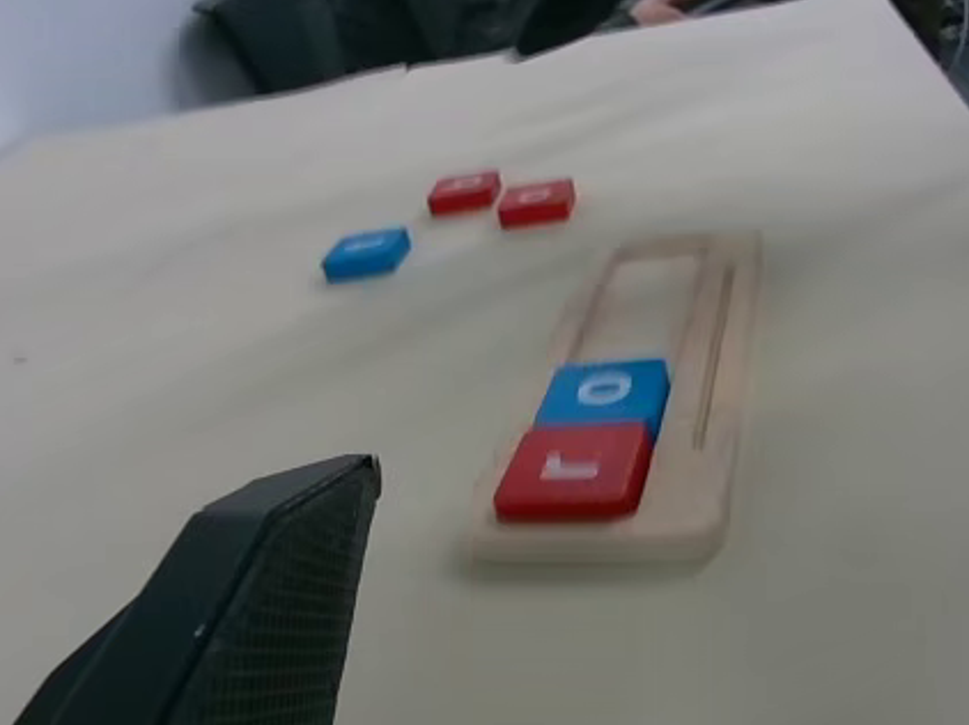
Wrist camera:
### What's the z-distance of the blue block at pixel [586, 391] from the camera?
23.6 centimetres

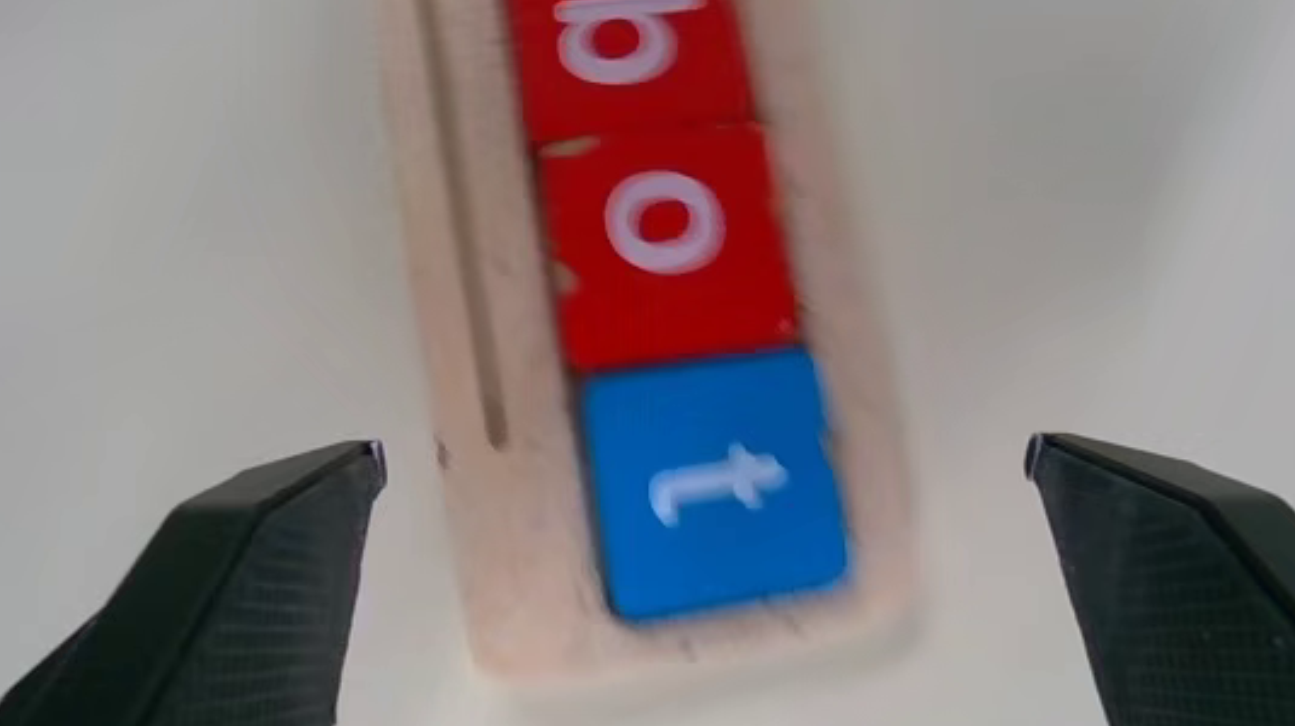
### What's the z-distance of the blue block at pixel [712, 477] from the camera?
12.5 centimetres

